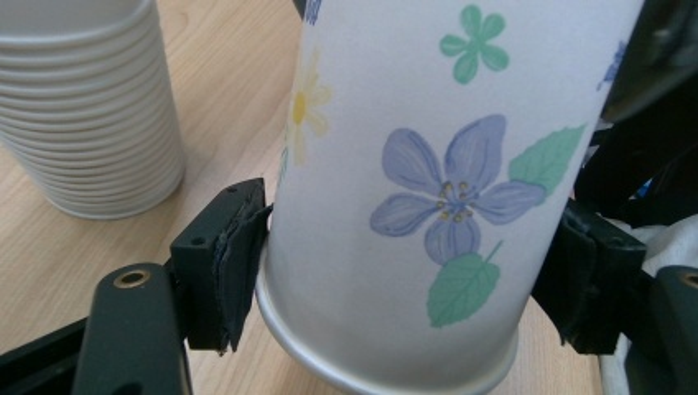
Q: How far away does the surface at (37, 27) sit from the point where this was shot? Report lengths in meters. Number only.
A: 0.107
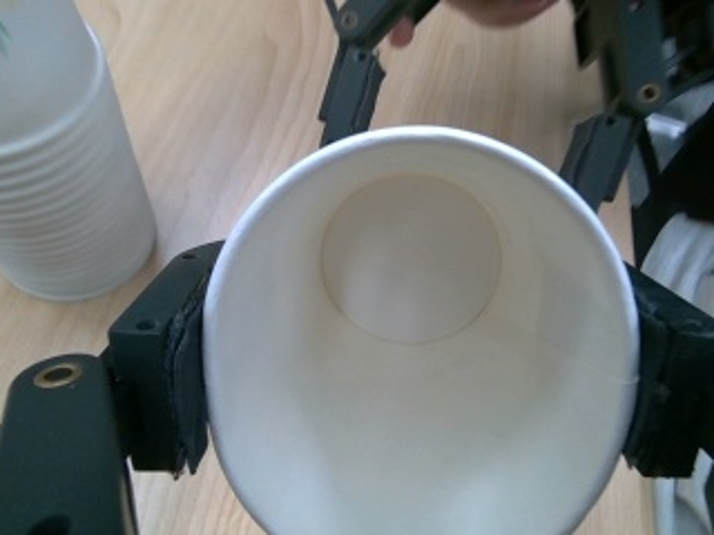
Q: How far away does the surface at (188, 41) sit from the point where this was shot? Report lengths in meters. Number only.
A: 0.301
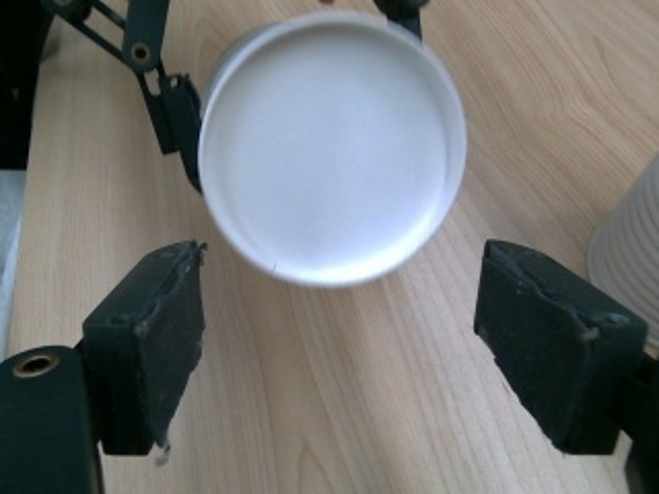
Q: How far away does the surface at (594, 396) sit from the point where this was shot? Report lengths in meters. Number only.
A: 0.071
